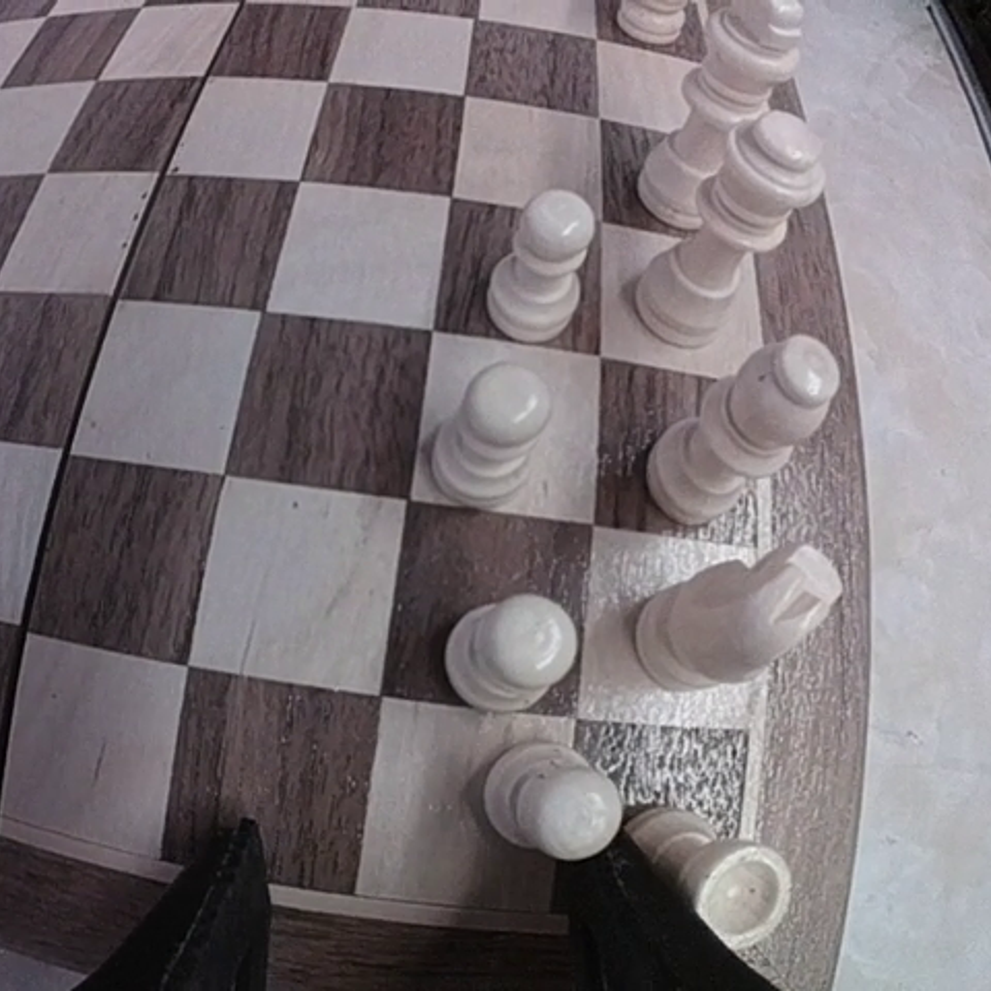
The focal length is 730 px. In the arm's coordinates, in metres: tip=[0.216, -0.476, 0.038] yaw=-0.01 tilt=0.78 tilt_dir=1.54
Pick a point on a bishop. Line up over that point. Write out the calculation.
Bishop: at (742, 430)
Spot straight below the gripper: (415, 852)
Error right in the image: about 0.043 m
Error up in the image: about 0.053 m
Image right, in the arm's axes = (cos(yaw), sin(yaw)) = (cos(-0.01), sin(-0.01)) = (1.000, -0.010)
Image up, in the arm's axes = (-sin(yaw), cos(yaw)) = (0.010, 1.000)
Move = error right * image right + error up * image up = 0.043 * (1.000, -0.010) + 0.053 * (0.010, 1.000) = (0.044, 0.053) m
Target = tip + move = (0.216, -0.476) + (0.044, 0.053) = (0.260, -0.423) m
Length of the move = sqrt(0.044^2 + 0.053^2) = 0.069 m
Already lined up (within 0.02 m)? 0.069 >= 0.02, so no
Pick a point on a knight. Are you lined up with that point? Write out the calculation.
Knight: at (731, 616)
Spot straight below the gripper: (415, 852)
Error right in the image: about 0.037 m
Error up in the image: about 0.028 m
Image right, in the arm's axes = (cos(yaw), sin(yaw)) = (cos(-0.01), sin(-0.01)) = (1.000, -0.010)
Image up, in the arm's axes = (-sin(yaw), cos(yaw)) = (0.010, 1.000)
Move = error right * image right + error up * image up = 0.037 * (1.000, -0.010) + 0.028 * (0.010, 1.000) = (0.037, 0.028) m
Target = tip + move = (0.216, -0.476) + (0.037, 0.028) = (0.253, -0.448) m
Length of the move = sqrt(0.037^2 + 0.028^2) = 0.046 m
Lined up (within 0.02 m)? 0.046 >= 0.02, so no
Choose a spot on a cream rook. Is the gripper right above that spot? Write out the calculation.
Cream rook: at (715, 884)
Spot straight below the gripper: (415, 852)
Error right in the image: about 0.034 m
Error up in the image: about -0.003 m
Image right, in the arm's axes = (cos(yaw), sin(yaw)) = (cos(-0.01), sin(-0.01)) = (1.000, -0.010)
Image up, in the arm's axes = (-sin(yaw), cos(yaw)) = (0.010, 1.000)
Move = error right * image right + error up * image up = 0.034 * (1.000, -0.010) + (-0.003) * (0.010, 1.000) = (0.034, -0.003) m
Target = tip + move = (0.216, -0.476) + (0.034, -0.003) = (0.250, -0.479) m
Length of the move = sqrt(0.034^2 + (-0.003)^2) = 0.034 m
Lined up (within 0.02 m)? 0.034 >= 0.02, so no
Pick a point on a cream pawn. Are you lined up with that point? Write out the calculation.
Cream pawn: at (550, 802)
Spot straight below the gripper: (415, 852)
Error right in the image: about 0.015 m
Error up in the image: about 0.009 m
Image right, in the arm's axes = (cos(yaw), sin(yaw)) = (cos(-0.01), sin(-0.01)) = (1.000, -0.010)
Image up, in the arm's axes = (-sin(yaw), cos(yaw)) = (0.010, 1.000)
Move = error right * image right + error up * image up = 0.015 * (1.000, -0.010) + 0.009 * (0.010, 1.000) = (0.015, 0.009) m
Target = tip + move = (0.216, -0.476) + (0.015, 0.009) = (0.231, -0.467) m
Length of the move = sqrt(0.015^2 + 0.009^2) = 0.017 m
Lined up (within 0.02 m)? 0.017 < 0.02, so yes
